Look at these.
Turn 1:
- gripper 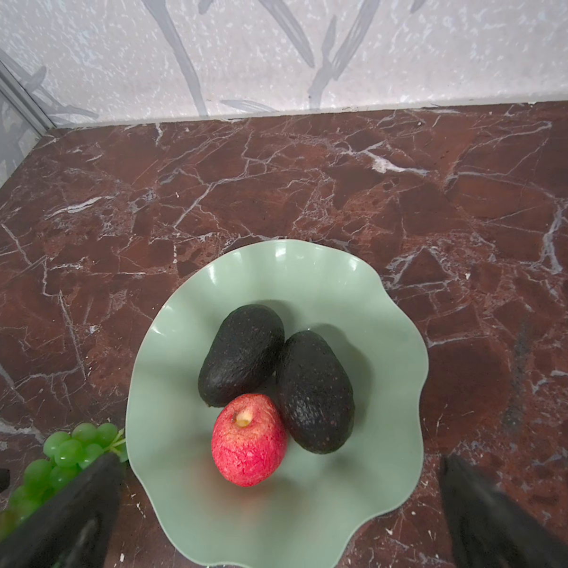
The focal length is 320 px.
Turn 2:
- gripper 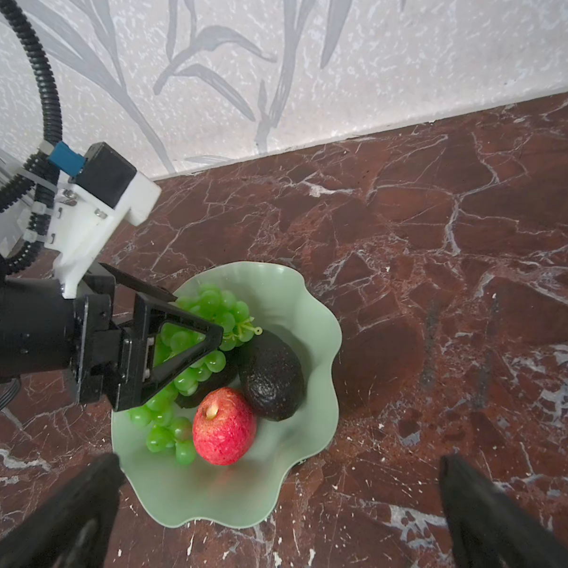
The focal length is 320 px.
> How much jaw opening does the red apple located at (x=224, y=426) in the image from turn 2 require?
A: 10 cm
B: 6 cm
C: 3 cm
B
